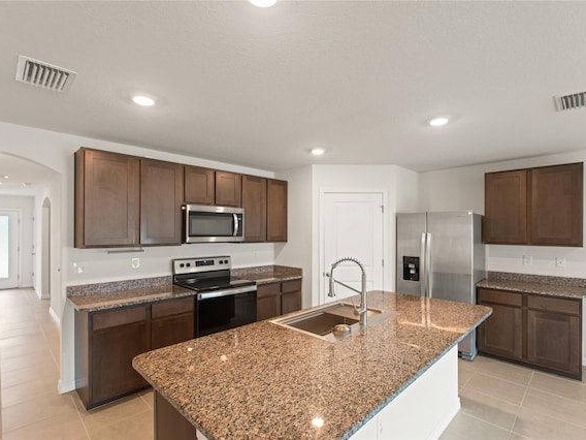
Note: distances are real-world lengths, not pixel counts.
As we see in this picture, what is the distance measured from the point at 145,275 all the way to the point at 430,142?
330 cm

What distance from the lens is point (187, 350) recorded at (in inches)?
63.1

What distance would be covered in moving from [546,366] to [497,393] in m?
0.83

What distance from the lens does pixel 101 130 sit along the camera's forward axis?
284 cm

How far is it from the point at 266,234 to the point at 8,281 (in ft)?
24.3

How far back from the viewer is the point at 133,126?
2.71 meters

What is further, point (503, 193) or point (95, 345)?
point (503, 193)

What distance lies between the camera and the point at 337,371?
1340 millimetres

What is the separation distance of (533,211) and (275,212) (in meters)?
3.07

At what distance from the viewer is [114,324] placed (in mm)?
2700

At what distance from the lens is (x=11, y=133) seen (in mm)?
2703

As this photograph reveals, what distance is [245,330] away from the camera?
1924mm

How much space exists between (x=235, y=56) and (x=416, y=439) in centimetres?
246

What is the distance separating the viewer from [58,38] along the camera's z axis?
1.48m

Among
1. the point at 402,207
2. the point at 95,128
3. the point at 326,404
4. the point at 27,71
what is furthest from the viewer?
the point at 402,207

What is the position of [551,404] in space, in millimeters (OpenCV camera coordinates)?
(2242, 1596, 2653)

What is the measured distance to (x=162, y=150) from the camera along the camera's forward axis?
3.53 metres

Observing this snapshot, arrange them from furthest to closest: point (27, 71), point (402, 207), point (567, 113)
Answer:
point (402, 207)
point (567, 113)
point (27, 71)

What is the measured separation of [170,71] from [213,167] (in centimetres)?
230

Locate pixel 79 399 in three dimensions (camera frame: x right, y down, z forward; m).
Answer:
(-1.89, 1.59, 2.83)

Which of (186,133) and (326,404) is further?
(186,133)

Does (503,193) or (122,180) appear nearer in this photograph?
(122,180)

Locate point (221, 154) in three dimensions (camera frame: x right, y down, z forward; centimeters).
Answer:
(-84, -77, 369)
